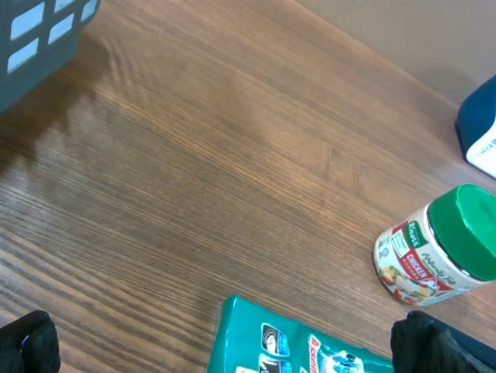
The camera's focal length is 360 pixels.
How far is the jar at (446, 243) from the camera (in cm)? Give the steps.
True size ~ 6.4 cm
Edges: (430, 203), (466, 289)
Apparent size = sqrt((466 - 430)**2 + (289 - 203)**2) = 93 px
Depth = focal length * true size / apparent size = 360 * 6.4 / 93 = 24.8 cm
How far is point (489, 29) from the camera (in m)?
0.50
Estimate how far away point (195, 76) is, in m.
0.34
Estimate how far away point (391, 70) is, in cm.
54.0
